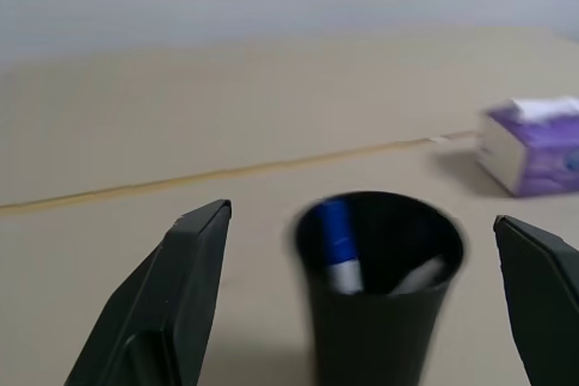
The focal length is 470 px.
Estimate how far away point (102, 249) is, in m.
0.406
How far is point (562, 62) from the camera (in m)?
0.908
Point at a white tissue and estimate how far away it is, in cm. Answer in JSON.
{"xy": [530, 109], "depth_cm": 46.7}
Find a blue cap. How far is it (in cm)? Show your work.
Pixel: (334, 213)
Edge pixels: (331, 201), (343, 262)
Span in the image = √((343 − 331)² + (262 − 201)²) = 62 px
True span ≈ 3.2 cm
Depth = focal length × true span / span in the image = 470 × 3.2 / 62 = 24.3 cm
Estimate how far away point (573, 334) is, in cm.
8.6
